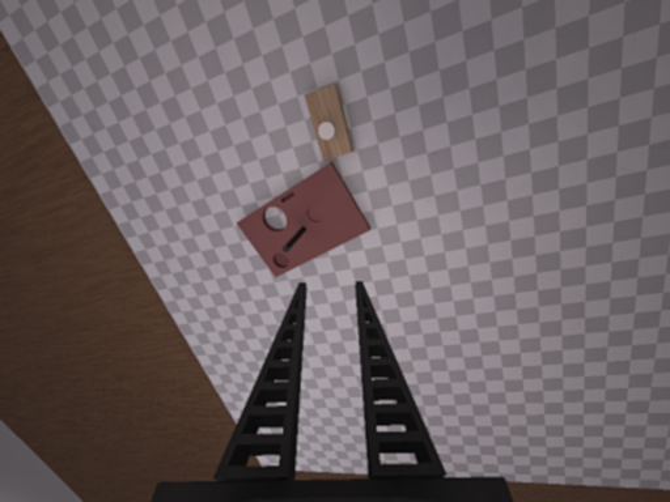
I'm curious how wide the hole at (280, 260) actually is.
2.5 centimeters
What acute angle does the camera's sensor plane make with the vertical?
63°
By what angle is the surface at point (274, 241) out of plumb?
90°
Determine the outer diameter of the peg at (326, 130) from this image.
1.8 centimeters
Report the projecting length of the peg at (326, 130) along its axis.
0.9 centimeters
